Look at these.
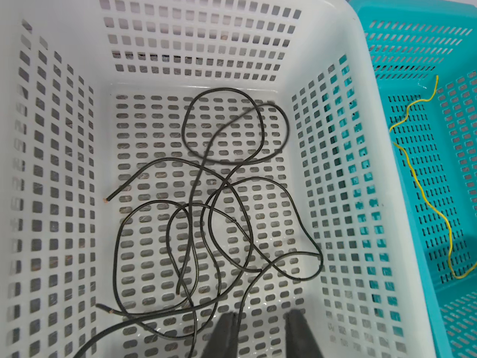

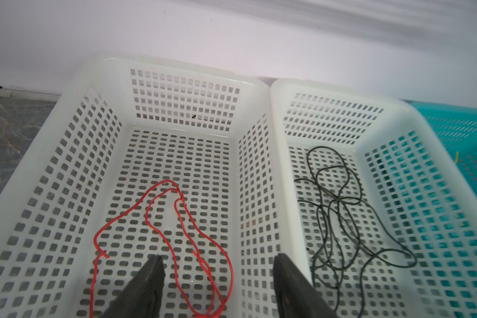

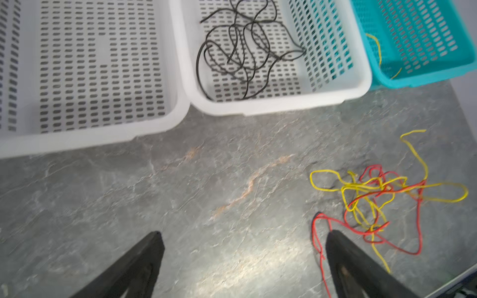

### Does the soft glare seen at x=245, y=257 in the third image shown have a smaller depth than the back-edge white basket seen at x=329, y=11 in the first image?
no

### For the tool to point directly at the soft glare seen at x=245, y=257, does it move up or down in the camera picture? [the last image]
down

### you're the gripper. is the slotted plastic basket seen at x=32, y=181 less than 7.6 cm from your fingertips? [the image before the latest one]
no

